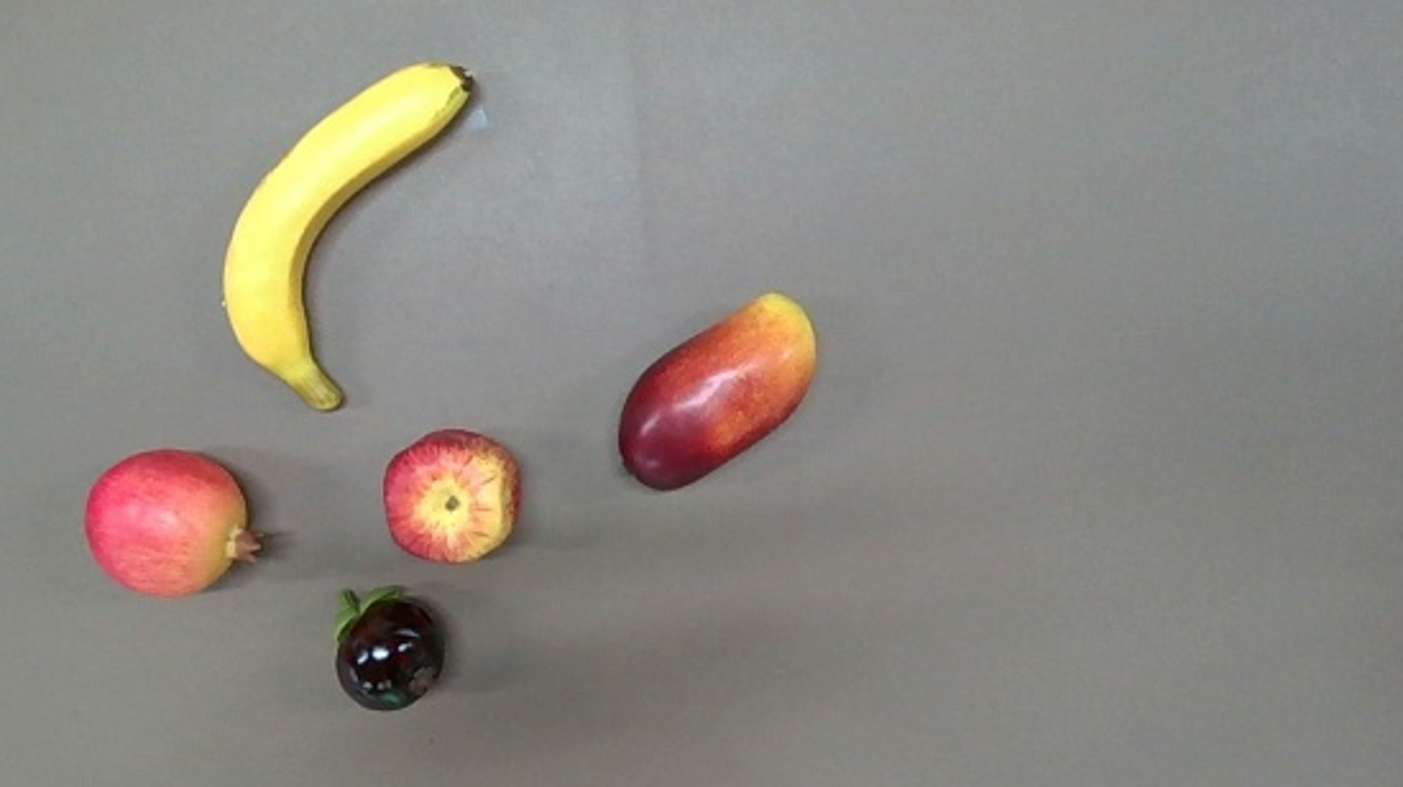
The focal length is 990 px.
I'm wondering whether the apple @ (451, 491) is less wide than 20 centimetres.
yes

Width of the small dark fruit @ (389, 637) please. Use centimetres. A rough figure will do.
approx. 6 centimetres

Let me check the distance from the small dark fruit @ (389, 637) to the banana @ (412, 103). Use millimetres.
approx. 271 millimetres

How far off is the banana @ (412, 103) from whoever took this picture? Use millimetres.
approx. 483 millimetres

